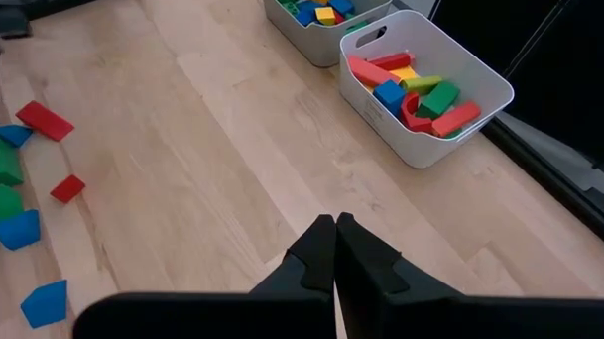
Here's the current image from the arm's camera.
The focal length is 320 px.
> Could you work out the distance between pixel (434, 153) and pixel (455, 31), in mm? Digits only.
1380
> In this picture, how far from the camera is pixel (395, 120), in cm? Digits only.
38
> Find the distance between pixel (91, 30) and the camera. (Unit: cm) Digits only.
54
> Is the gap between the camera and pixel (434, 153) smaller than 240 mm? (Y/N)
N
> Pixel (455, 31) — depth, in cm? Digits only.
148
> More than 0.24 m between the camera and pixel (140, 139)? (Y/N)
Y
